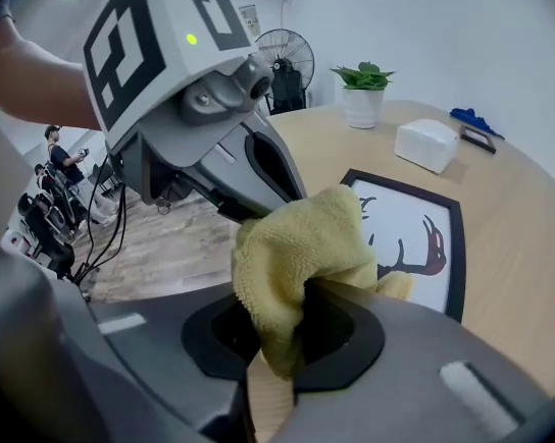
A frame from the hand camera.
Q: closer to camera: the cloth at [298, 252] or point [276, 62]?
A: The cloth at [298, 252]
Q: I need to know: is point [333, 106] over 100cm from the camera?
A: No
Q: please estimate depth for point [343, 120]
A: 37.1cm
